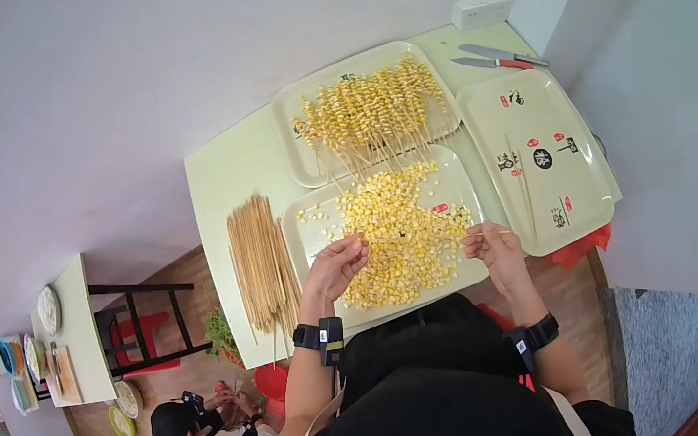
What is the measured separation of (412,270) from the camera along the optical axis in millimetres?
549

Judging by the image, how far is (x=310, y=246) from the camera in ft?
2.014

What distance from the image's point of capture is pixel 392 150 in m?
0.594

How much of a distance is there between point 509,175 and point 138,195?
1.011m

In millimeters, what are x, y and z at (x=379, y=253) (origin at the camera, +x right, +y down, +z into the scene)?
(58, 67, 569)

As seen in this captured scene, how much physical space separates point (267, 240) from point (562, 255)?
0.982m

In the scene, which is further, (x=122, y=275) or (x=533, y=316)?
(x=122, y=275)

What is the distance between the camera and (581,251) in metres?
0.854

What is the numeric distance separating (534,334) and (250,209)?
600 mm

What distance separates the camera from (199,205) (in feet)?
2.296

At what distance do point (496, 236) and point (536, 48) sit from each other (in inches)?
21.68

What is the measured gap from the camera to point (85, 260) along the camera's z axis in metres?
0.870

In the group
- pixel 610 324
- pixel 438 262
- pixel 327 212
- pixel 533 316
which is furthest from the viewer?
pixel 610 324

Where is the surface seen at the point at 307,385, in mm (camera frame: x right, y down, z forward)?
(-57, 235, 374)

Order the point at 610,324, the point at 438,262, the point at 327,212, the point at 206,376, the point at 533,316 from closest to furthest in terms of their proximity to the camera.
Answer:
the point at 533,316 → the point at 438,262 → the point at 327,212 → the point at 610,324 → the point at 206,376

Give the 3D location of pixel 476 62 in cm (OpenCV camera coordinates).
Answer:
(30.1, -37.3, 60.3)

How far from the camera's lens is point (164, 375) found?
1435mm

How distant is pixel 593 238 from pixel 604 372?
0.674 metres

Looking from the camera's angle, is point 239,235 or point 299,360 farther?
point 239,235

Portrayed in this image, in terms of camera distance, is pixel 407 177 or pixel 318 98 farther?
pixel 318 98

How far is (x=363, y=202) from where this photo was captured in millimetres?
600

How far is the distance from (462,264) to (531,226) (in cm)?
16.7

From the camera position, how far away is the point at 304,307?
0.432 metres
